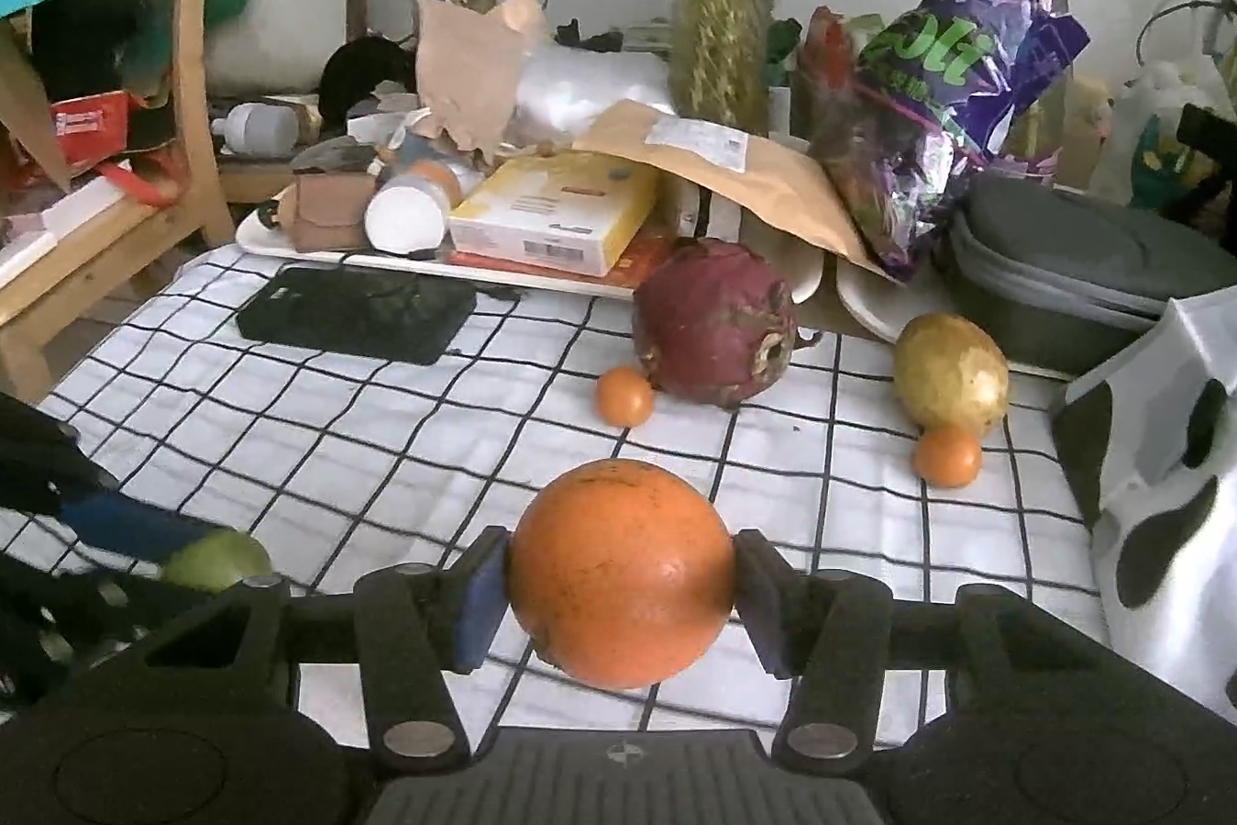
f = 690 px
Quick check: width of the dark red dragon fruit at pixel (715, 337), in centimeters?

roughly 7.5 centimeters

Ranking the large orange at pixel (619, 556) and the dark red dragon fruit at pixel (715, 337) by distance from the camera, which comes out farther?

the dark red dragon fruit

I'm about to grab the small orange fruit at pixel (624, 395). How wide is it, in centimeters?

roughly 2.7 centimeters

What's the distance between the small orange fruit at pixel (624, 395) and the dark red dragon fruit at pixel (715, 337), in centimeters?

roughly 5.2 centimeters

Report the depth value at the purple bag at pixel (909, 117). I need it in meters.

roughly 0.354 meters

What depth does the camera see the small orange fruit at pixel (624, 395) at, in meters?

roughly 0.313 meters

